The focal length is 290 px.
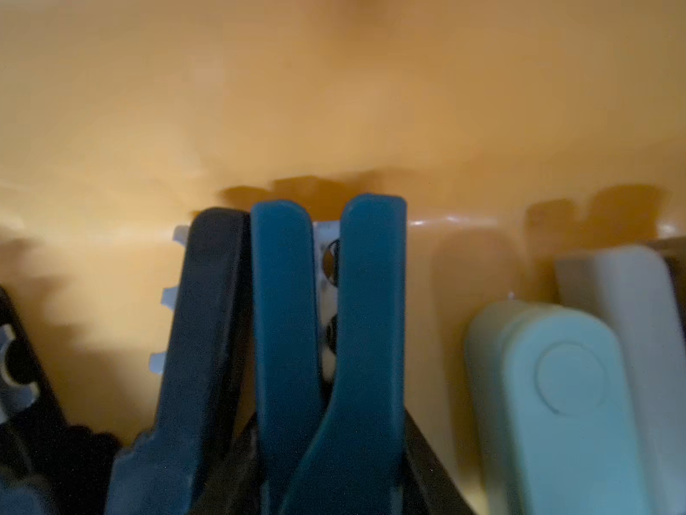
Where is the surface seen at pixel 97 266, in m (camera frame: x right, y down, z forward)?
(-0.081, 0.003, 0.092)

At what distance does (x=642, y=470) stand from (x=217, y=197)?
0.13m

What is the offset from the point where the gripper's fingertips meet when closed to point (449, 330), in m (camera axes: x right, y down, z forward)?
(0.038, -0.028, 0.000)

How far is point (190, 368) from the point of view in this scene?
76 mm

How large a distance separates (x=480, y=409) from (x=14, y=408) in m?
0.14

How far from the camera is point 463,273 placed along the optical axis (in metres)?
0.10

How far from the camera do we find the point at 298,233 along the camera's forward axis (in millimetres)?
75

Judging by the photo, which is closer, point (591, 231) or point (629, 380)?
point (629, 380)

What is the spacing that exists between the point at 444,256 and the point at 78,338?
0.12m

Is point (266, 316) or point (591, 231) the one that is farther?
point (591, 231)

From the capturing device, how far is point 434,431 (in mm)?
95

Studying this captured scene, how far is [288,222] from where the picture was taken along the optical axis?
7.5cm

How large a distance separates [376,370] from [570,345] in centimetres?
4.7

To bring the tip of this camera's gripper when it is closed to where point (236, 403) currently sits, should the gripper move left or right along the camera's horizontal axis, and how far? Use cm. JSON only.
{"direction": "left", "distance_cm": 3.0}

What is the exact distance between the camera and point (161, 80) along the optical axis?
8.5 centimetres

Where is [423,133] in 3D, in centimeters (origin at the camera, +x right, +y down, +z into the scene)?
(2.5, -3.6, 9.1)

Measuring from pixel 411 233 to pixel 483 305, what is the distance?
32 mm

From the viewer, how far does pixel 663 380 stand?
0.233 feet

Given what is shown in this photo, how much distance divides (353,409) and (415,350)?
0.03 meters

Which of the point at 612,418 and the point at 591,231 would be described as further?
the point at 591,231

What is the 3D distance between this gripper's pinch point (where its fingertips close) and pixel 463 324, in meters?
0.05

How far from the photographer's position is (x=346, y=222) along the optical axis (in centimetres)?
7.2

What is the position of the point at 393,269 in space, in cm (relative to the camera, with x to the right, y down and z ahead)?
(1.2, 0.3, 7.2)

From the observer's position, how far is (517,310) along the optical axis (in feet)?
0.27
